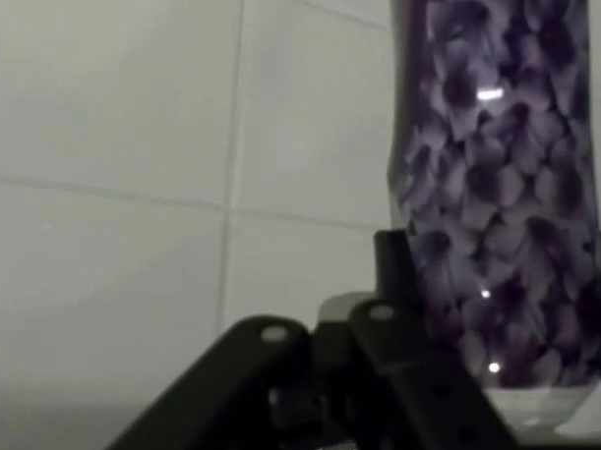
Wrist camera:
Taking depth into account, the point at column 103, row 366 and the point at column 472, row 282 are 199 mm apart.
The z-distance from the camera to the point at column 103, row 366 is 297 mm.
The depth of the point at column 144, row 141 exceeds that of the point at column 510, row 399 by 174 mm.
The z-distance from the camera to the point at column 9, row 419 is 279 mm.
